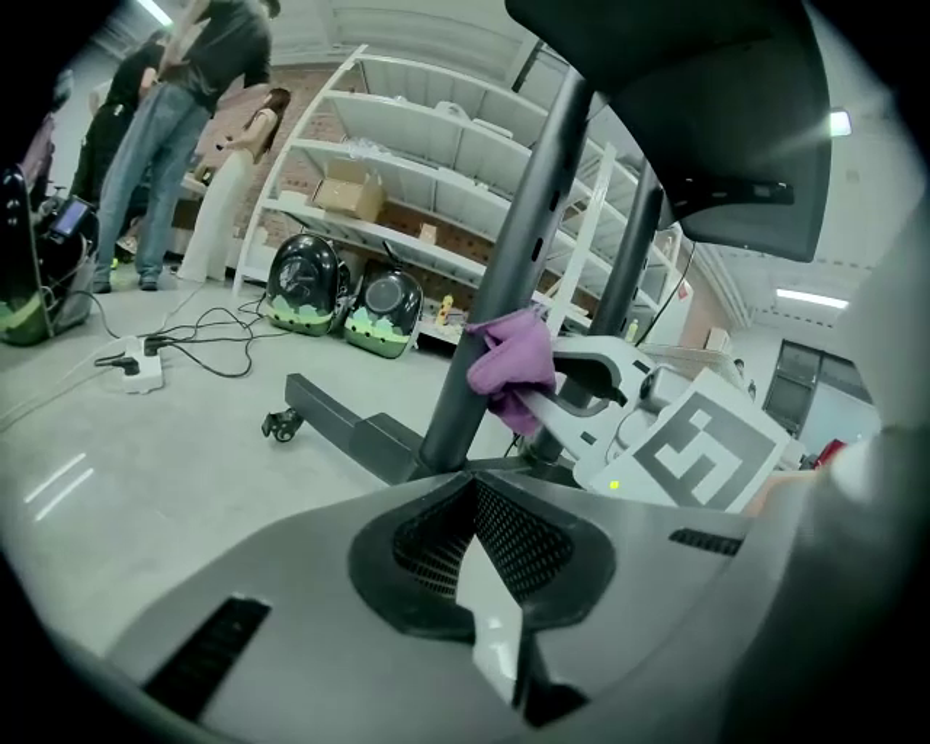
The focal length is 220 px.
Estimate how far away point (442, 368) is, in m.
1.16
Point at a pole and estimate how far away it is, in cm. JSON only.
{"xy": [512, 262], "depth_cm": 17.3}
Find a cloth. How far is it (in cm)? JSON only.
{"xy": [512, 365], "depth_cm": 16.4}
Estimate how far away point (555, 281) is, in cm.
186.7
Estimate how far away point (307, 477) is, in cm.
27.3
